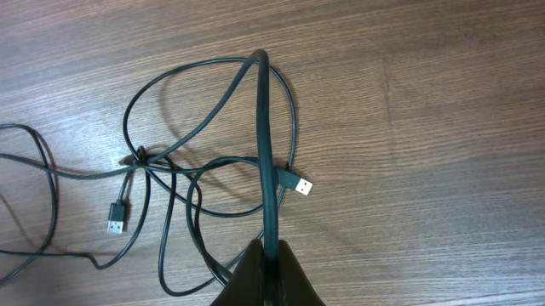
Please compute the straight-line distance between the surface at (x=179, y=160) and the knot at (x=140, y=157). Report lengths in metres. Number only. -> 0.038
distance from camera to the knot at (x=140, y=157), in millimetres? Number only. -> 265
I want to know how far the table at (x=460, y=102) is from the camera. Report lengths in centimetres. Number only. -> 23.8
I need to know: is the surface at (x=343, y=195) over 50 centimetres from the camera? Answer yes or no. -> No.
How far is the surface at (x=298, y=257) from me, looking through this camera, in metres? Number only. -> 0.251
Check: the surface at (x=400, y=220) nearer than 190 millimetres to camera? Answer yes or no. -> No.
